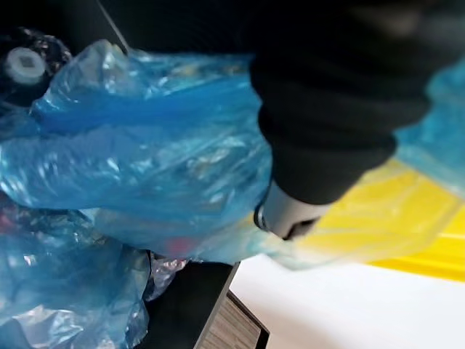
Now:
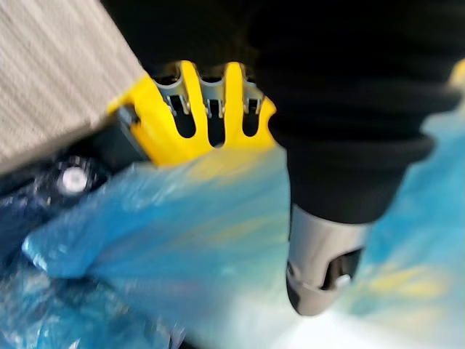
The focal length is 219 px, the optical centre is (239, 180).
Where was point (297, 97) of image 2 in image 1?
on the gripper
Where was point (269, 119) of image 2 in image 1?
on the gripper
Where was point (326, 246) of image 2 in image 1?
on the gripper
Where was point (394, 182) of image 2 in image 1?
on the gripper
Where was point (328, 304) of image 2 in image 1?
moved
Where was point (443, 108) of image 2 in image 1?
on the gripper
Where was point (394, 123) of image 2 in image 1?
on the gripper
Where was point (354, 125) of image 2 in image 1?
on the gripper
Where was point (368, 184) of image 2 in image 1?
on the gripper
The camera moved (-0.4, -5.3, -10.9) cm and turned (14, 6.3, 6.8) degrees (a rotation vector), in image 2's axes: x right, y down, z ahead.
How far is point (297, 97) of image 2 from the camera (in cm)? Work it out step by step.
In image 1: it moves with the camera, so can't triangulate
Depth ≈ 5.4 cm
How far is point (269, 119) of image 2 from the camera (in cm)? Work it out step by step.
In image 1: it moves with the camera, so can't triangulate
Depth ≈ 6.9 cm
